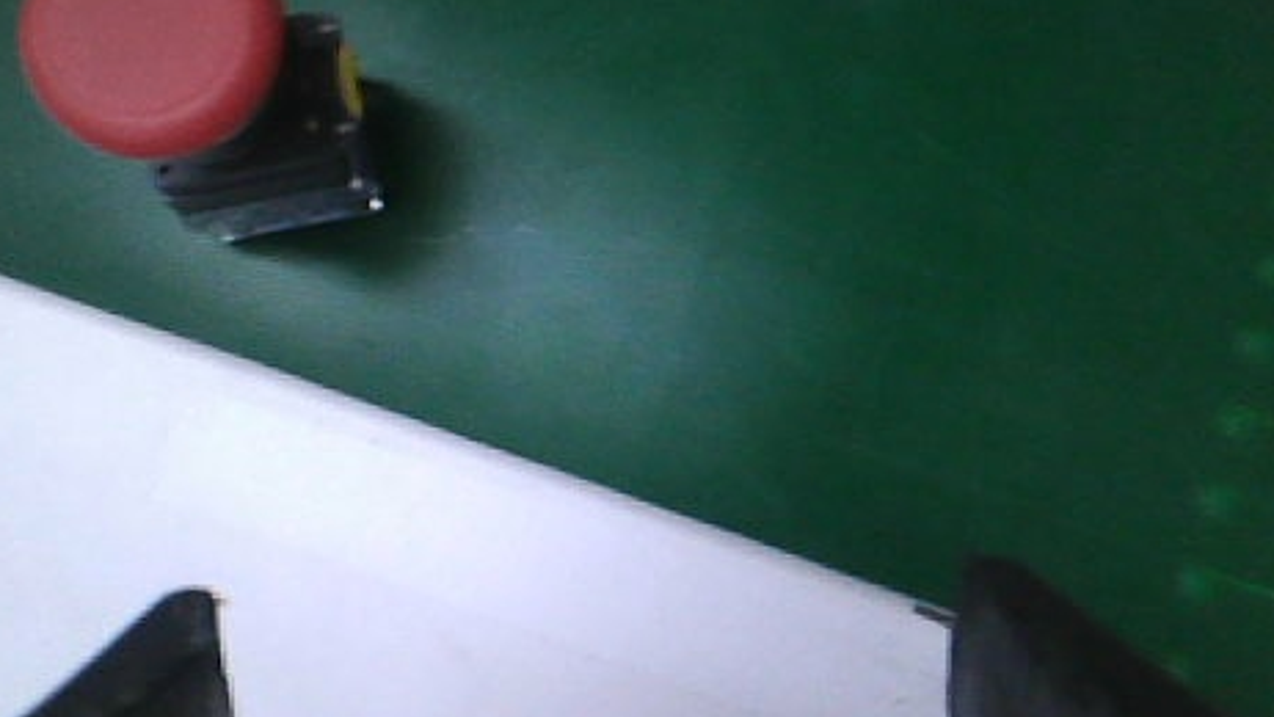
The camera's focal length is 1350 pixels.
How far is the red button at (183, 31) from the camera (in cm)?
19.1
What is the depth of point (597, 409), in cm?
25.9
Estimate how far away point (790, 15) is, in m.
0.267
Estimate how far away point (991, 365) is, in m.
0.255
